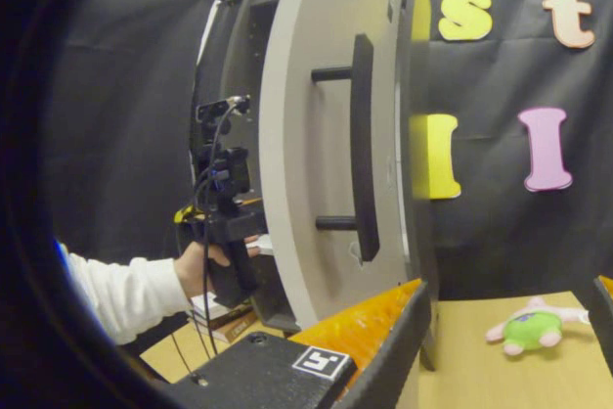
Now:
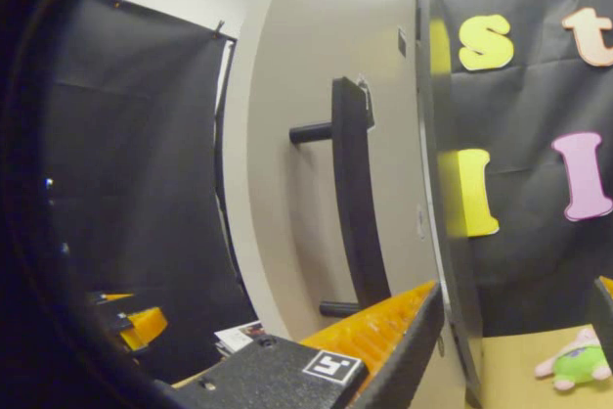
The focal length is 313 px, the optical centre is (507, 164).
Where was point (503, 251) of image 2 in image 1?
[463, 216]
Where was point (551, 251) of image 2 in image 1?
[509, 219]
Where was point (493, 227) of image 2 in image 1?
[455, 191]
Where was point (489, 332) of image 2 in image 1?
[445, 295]
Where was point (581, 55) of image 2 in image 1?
[556, 35]
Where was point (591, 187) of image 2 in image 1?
[552, 160]
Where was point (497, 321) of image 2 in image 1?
[453, 285]
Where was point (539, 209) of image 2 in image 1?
[500, 177]
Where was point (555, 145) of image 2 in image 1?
[521, 117]
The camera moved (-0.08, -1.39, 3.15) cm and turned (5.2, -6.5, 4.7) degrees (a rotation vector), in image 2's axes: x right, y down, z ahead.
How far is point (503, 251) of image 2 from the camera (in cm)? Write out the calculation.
In image 1: (463, 216)
Lens distortion: too large to triangulate
Estimated depth ≈ 80.2 cm
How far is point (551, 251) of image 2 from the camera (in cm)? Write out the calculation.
In image 1: (509, 219)
Lens distortion: too large to triangulate
Estimated depth ≈ 81.0 cm
